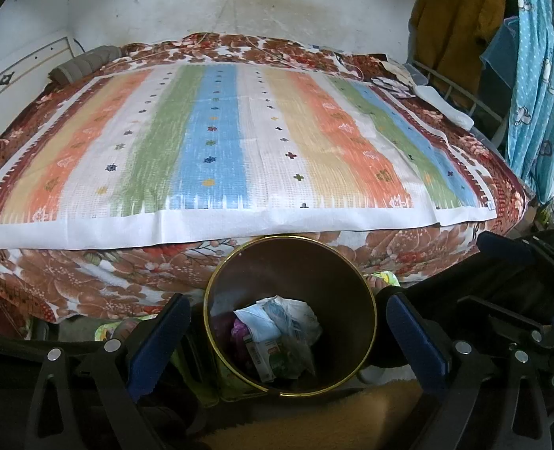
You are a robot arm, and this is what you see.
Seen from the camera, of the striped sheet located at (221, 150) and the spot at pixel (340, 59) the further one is the spot at pixel (340, 59).
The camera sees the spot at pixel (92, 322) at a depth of fifty centimetres.
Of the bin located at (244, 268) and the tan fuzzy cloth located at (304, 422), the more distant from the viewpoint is the bin.
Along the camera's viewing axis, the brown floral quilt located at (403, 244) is forty-six centimetres out.
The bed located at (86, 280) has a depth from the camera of thirty-seven centimetres.
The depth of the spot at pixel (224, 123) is forty-nine centimetres.
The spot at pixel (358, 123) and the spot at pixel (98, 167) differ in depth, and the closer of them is the spot at pixel (98, 167).
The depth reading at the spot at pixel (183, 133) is forty-five centimetres.
